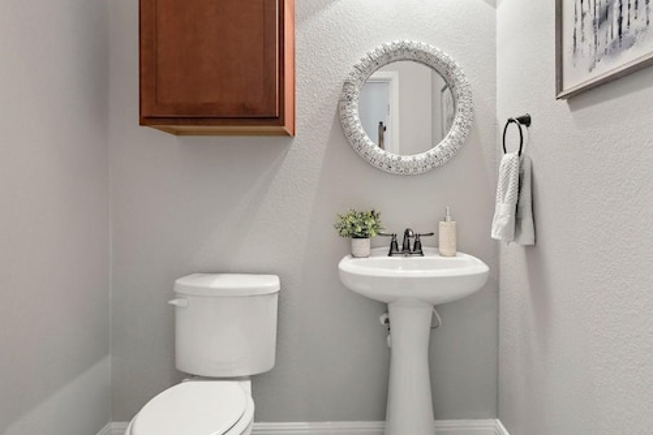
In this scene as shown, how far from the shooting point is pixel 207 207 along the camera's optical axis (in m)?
2.02

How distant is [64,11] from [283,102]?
0.88 metres

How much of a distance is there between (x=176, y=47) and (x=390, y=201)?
3.40 feet

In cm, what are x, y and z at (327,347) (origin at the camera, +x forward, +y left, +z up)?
(205, -1, -57)

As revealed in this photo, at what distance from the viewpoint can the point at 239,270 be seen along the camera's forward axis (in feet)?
6.65

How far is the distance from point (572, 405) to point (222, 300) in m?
1.25

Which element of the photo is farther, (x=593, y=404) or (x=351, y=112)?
(x=351, y=112)

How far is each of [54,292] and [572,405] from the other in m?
1.75

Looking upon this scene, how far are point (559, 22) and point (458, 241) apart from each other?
96 cm

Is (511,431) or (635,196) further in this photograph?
(511,431)

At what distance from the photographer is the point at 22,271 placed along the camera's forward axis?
153 centimetres

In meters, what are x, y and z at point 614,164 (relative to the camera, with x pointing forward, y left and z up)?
(1.11, -0.73, 0.13)

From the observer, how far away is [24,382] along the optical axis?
5.09ft

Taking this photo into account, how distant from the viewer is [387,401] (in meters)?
1.89

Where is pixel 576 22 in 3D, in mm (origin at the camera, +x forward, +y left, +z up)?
(1265, -727, 566)

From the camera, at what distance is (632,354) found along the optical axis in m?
1.06

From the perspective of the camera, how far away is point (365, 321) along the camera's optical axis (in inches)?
80.1

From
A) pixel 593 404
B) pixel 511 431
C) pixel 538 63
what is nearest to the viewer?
pixel 593 404

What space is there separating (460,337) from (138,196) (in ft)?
5.09

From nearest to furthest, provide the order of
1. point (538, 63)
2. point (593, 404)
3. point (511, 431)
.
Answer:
point (593, 404) → point (538, 63) → point (511, 431)

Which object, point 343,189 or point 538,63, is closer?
point 538,63

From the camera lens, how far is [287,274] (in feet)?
6.65

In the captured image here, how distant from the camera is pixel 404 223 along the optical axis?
200 centimetres
